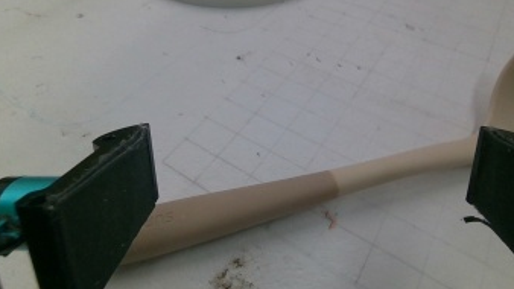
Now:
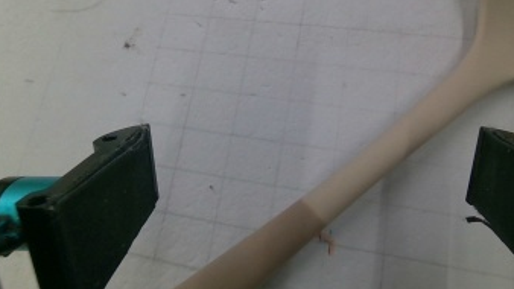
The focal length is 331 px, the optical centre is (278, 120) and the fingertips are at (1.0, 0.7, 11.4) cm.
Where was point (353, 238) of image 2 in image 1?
[353, 225]
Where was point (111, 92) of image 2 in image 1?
[215, 77]
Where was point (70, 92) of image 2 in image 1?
[188, 68]
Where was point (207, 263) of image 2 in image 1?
[219, 191]
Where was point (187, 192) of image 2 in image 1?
[239, 150]
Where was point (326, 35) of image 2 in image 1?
[375, 98]
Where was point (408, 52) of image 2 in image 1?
[430, 126]
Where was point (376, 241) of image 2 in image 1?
[370, 234]
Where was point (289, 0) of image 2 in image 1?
[357, 72]
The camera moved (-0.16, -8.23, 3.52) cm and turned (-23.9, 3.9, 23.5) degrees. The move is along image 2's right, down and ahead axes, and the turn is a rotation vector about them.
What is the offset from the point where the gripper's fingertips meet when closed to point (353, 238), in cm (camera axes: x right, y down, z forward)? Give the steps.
Match in image 1: (353, 225)
Lens distortion: small
Corrected for the turn = (353, 225) rotated by (23.9, -3.9, -23.5) degrees = (335, 54)
Disparity in y = 54 - 238 = -184 px
Pixels from centre = 54 - 120 = -66 px
Depth = (focal length · move down - pixels from centre · move ahead) / disparity = (331 · (-8.23) - (-66) · 3.52) / (-184) = (-2724.13 - (-232.32)) / (-184) = -2491.81 / (-184) = 13.5 cm
Right of the camera = (x - centre x) · depth / focal length = (353 - 278) · 13.5 / 331 = 3.1 cm
Down from the camera = (y - centre y) · depth / focal length = (238 - 120) · 13.5 / 331 = 4.8 cm
From the fingertips = (right, down, depth) - fingertips = (3.1, 4.8, 13.5) - (1.0, 0.7, 11.4) = (2.1, 4.1, 2.1) cm
Between the fingers? no
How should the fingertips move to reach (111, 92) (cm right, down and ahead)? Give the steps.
Match in image 1: (215, 77)
Lens distortion: small
Corrected for the turn = (215, 77) rotated by (23.9, -3.9, -23.5) degrees = (136, -38)
Disparity in y = -38 - 92 = -130 px
Pixels from centre = -38 - 120 = -158 px
Depth = (focal length · move down - pixels from centre · move ahead) / disparity = (331 · (-8.23) - (-158) · 3.52) / (-130) = (-2724.13 - (-556.16)) / (-130) = -2167.97 / (-130) = 16.7 cm
Right of the camera = (x - centre x) · depth / focal length = (111 - 278) · 16.7 / 331 = -8.4 cm
Down from the camera = (y - centre y) · depth / focal length = (92 - 120) · 16.7 / 331 = -1.4 cm
From the fingertips = (right, down, depth) - fingertips = (-8.4, -1.4, 16.7) - (1.0, 0.7, 11.4) = (-9.4, -2.1, 5.3) cm
Between the fingers? no
